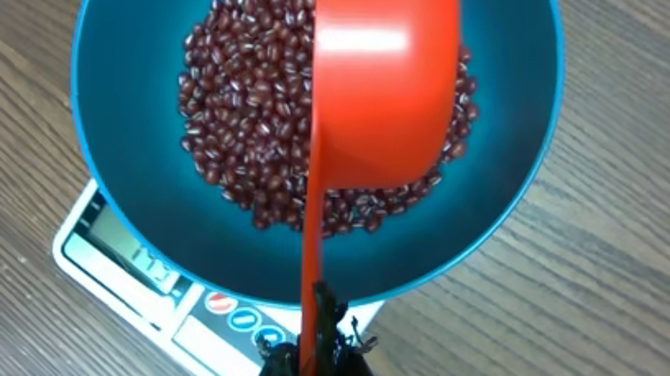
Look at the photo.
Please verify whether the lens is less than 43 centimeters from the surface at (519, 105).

yep

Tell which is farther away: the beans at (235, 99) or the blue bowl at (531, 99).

The beans is more distant.

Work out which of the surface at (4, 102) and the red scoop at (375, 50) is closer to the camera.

It's the red scoop at (375, 50).

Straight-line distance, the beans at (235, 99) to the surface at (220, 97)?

Roughly 0.8 centimeters.

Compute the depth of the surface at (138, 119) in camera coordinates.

Around 21.2 centimeters.

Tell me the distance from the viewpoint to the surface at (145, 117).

Maybe 21.5 centimeters.

